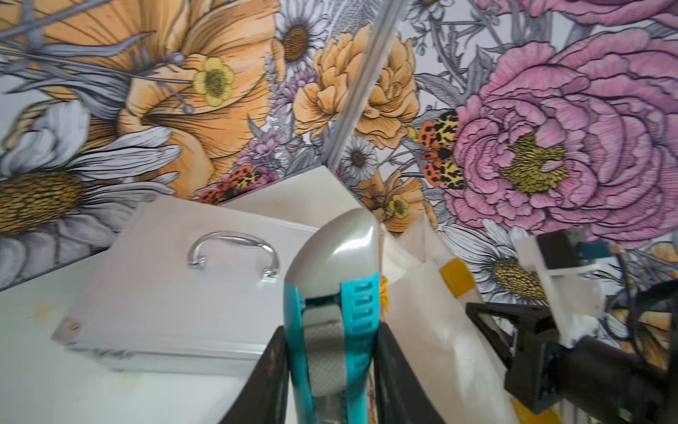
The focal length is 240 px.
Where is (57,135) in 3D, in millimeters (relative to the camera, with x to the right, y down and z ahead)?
(-295, -70, 255)

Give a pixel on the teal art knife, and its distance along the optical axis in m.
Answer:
(332, 282), 0.081 m

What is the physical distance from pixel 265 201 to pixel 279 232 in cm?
25.7

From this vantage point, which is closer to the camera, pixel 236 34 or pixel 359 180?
pixel 236 34

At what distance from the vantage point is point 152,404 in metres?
0.302

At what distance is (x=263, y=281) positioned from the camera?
0.284 meters

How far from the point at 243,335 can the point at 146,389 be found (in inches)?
7.41

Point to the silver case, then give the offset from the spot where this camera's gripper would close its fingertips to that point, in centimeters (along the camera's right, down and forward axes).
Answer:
(165, 279), offset (-17.5, 2.2, 15.5)

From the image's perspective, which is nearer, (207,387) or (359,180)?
(207,387)

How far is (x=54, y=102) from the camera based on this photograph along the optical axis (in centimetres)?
23.7

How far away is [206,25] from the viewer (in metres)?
0.285

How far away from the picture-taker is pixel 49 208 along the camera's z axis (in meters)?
0.298

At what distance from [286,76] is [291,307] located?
16.81 inches

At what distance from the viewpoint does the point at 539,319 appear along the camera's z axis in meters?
0.228

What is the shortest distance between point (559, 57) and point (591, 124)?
10.9cm

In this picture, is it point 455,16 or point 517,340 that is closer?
point 517,340

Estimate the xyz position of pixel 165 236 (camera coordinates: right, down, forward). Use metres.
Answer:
(-0.192, 0.034, 0.274)

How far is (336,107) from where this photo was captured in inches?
23.87

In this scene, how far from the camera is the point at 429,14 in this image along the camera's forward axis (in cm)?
45.6
